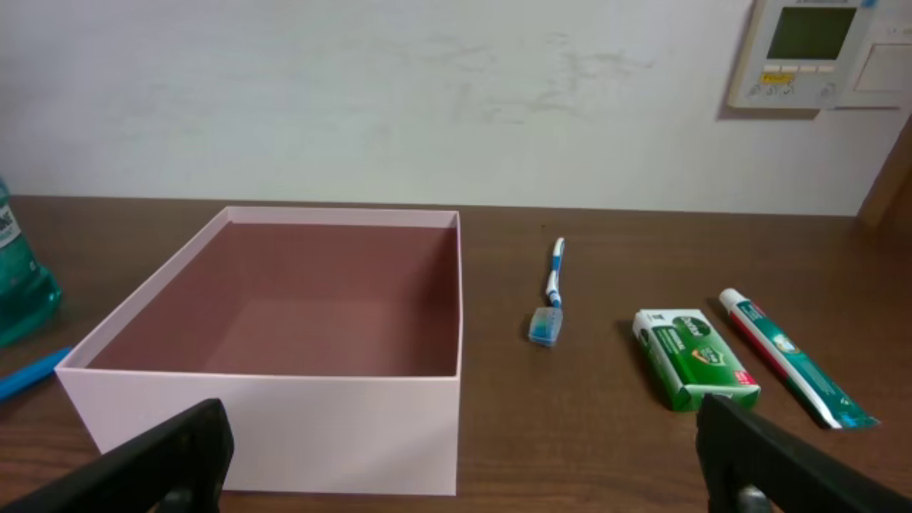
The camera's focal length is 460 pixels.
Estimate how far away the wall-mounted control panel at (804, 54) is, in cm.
52.7
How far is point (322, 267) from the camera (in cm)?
40.4
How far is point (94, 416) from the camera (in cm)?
22.5
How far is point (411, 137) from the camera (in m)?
0.588
